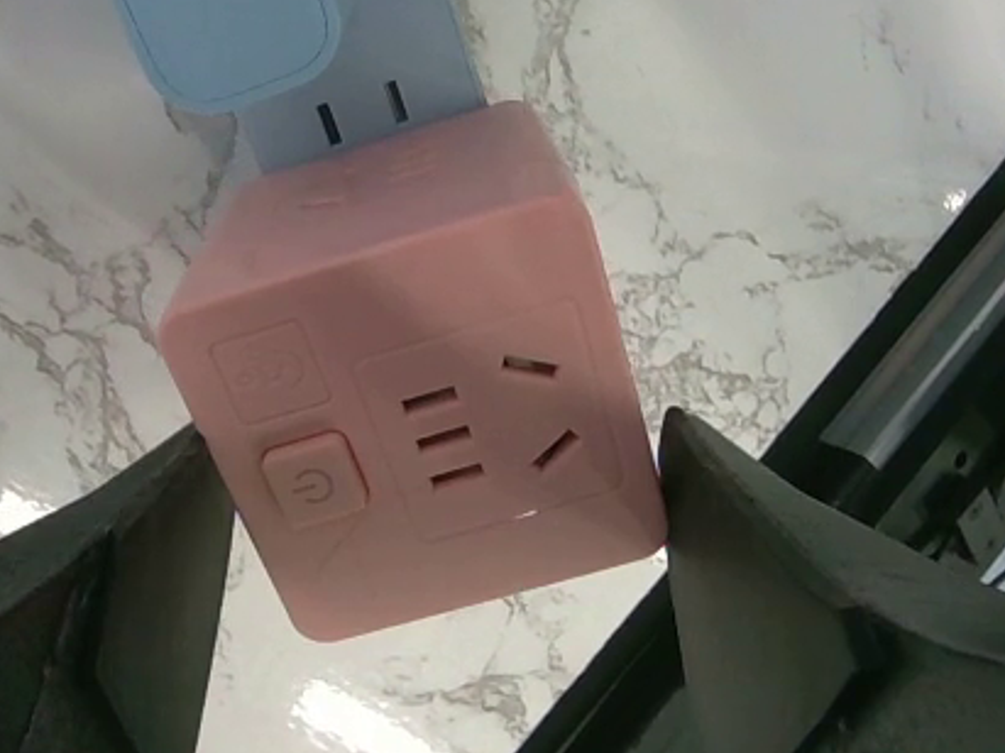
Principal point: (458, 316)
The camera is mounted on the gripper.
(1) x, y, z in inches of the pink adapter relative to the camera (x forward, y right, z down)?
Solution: [4.9, -0.3, 0.2]
